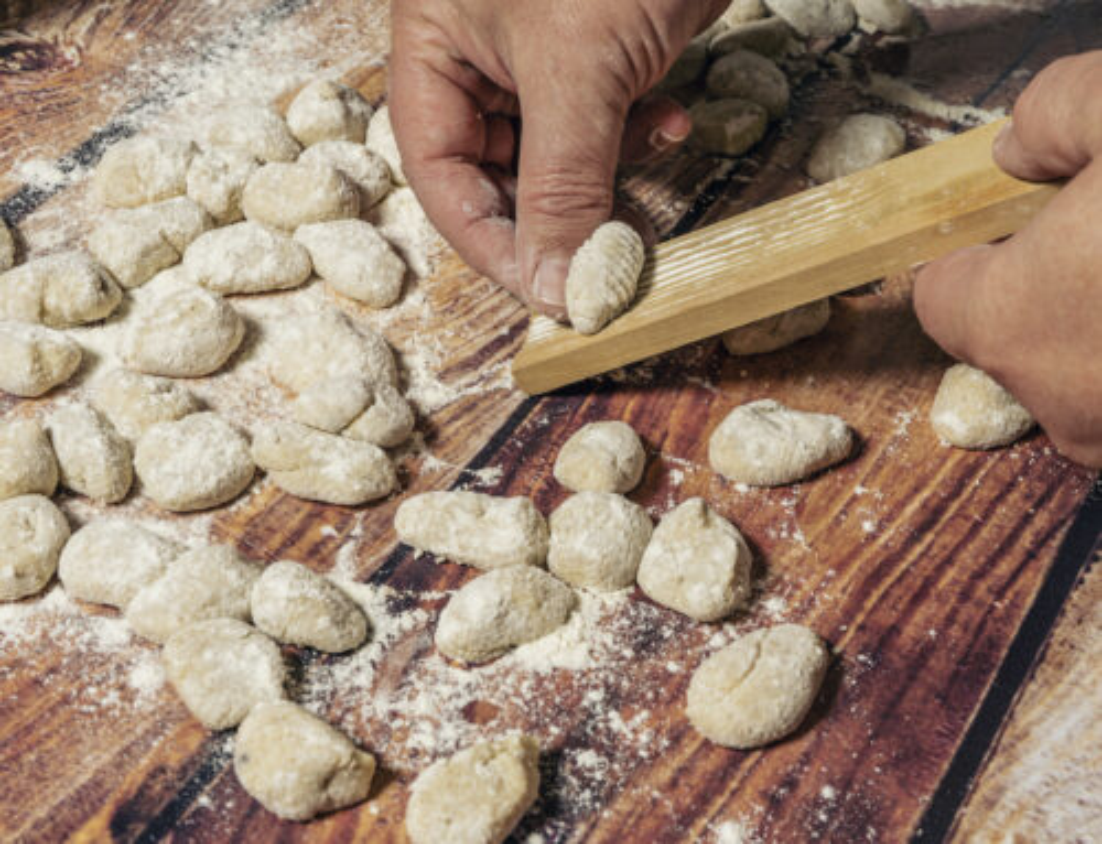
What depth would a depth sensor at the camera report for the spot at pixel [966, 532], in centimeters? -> 40.1 cm
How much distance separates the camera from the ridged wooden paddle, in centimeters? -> 39.0 cm
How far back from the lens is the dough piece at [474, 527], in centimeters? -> 39.0 cm
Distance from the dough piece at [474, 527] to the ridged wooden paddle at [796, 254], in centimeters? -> 9.8 cm
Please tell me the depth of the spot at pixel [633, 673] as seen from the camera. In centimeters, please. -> 37.9 cm
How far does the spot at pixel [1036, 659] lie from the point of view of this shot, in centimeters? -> 37.9 cm
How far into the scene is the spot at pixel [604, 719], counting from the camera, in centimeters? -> 37.2 cm
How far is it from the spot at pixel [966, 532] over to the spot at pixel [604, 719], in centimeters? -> 10.0 cm
